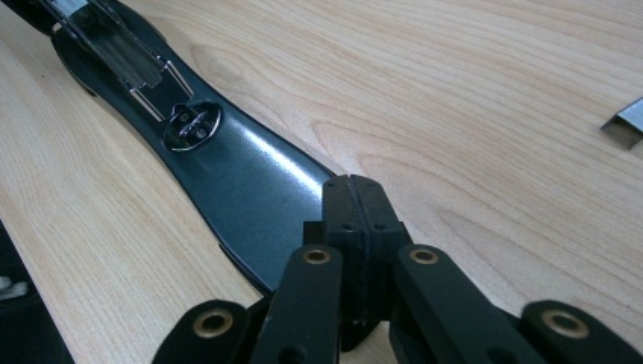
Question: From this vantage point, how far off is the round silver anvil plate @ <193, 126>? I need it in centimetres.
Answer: about 14.4 cm

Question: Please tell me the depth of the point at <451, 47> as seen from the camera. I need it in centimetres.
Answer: about 16.0 cm

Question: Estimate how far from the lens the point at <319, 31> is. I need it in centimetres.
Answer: about 18.1 cm

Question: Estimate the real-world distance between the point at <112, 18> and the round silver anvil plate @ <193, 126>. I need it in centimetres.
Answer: about 7.3 cm

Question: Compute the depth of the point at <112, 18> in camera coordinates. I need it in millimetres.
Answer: about 159 mm

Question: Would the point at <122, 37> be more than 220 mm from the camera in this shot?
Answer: no

